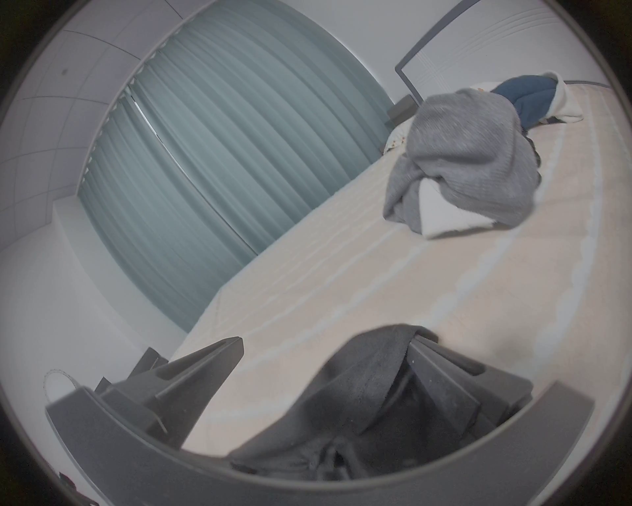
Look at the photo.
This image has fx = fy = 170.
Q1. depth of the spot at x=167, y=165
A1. ~108.3 cm

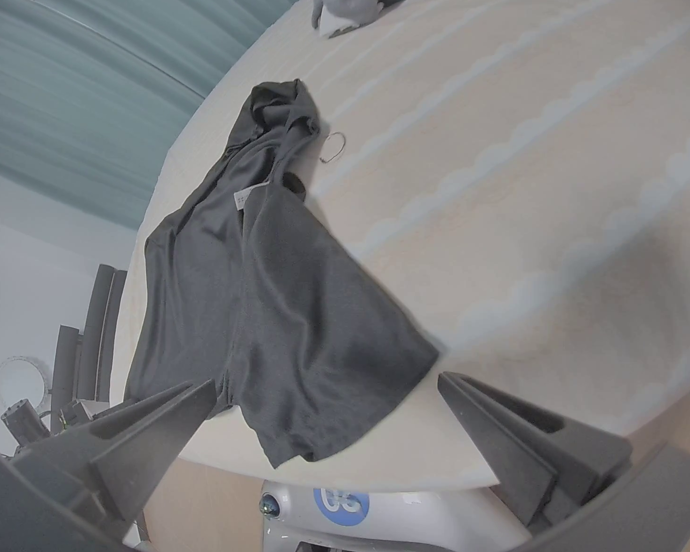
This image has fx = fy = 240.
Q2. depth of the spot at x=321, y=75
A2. ~26.7 cm

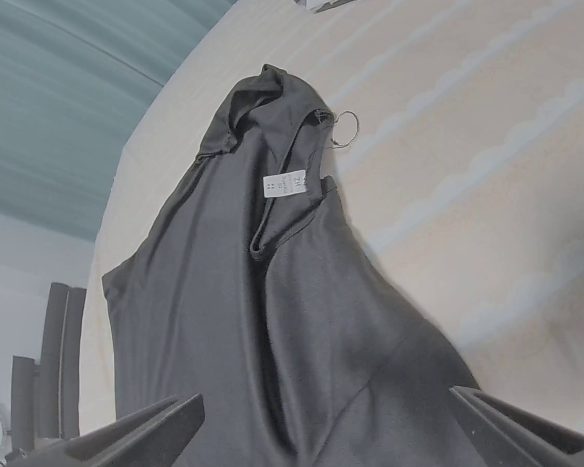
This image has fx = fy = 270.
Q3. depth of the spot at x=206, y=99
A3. ~52.7 cm

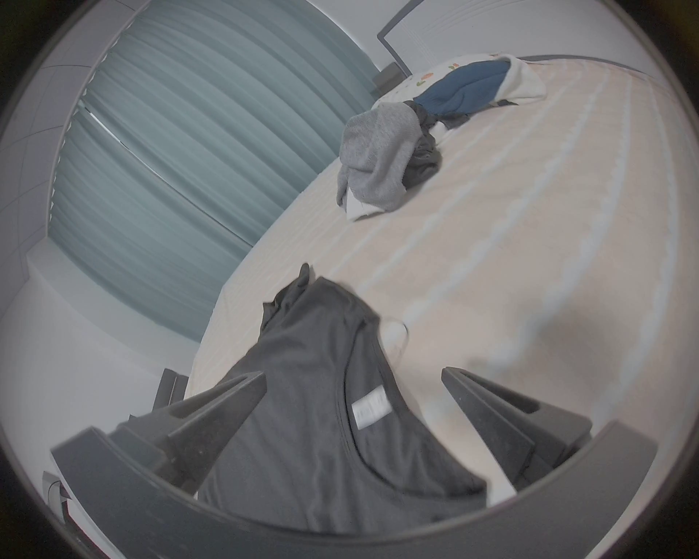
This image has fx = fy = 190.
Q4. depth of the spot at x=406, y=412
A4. ~11.7 cm

